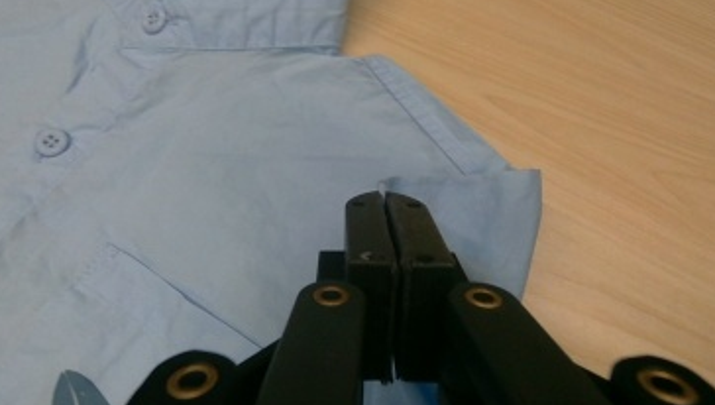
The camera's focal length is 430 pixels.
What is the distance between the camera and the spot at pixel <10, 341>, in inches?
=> About 5.4 in.
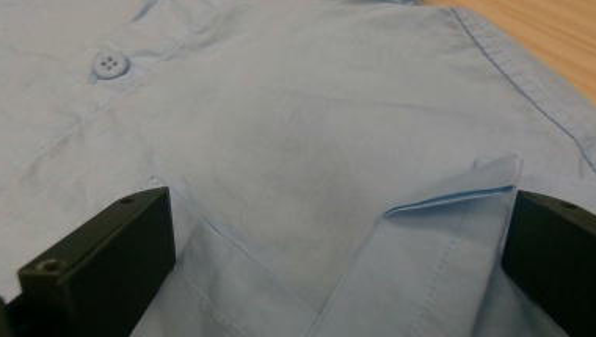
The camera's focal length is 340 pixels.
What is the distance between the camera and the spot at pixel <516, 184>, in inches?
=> About 3.5 in.
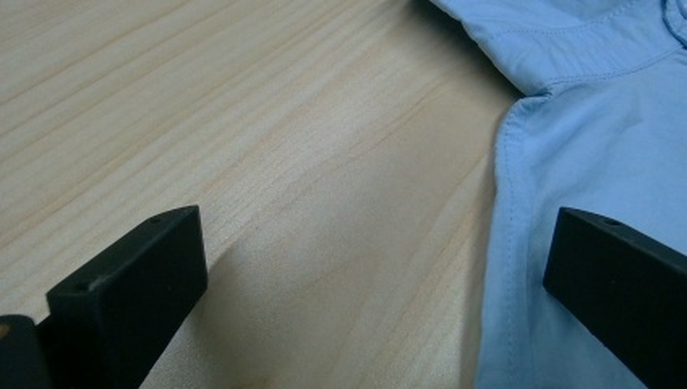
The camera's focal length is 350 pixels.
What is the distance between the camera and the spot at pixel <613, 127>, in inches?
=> About 4.7 in.
